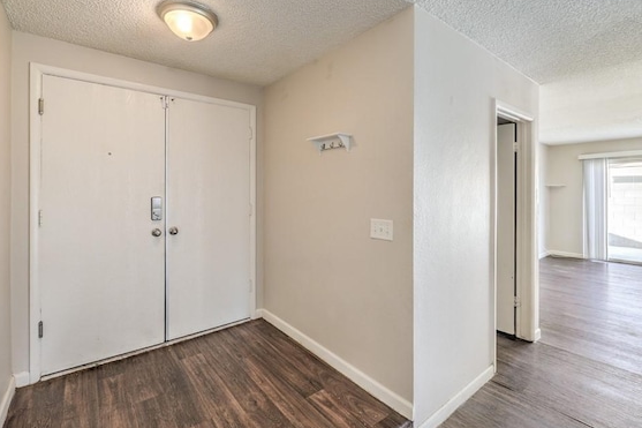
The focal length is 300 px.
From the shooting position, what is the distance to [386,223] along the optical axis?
6.30ft

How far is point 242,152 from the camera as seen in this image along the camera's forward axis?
299cm

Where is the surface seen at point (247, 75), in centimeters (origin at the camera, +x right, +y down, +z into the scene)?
(-69, -128, 274)

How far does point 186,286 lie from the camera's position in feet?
8.89

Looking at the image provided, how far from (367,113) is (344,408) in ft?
6.12

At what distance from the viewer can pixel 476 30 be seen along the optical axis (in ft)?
6.56

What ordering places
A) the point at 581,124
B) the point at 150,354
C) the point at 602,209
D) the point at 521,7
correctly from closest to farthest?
the point at 521,7 < the point at 150,354 < the point at 581,124 < the point at 602,209

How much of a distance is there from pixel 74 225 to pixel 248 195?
1419 millimetres

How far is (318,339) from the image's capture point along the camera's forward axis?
2.51 meters

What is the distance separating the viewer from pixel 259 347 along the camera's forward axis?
261cm

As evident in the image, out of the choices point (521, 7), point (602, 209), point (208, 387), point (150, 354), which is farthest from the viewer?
point (602, 209)

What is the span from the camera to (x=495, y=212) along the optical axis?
238cm

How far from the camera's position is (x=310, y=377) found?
2215mm

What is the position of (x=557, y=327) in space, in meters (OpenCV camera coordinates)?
(2.48, 1.18, 3.35)

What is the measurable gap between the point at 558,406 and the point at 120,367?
308 centimetres

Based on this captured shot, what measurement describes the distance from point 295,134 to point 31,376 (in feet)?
8.60

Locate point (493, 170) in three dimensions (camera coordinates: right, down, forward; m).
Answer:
(1.31, -0.34, 2.35)

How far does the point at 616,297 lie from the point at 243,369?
5.00 metres

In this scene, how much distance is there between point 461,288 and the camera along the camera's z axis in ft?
7.00

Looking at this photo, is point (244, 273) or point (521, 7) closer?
point (521, 7)

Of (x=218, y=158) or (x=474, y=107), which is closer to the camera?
(x=474, y=107)

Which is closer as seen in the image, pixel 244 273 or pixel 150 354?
pixel 150 354

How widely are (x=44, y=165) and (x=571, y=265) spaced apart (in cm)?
802
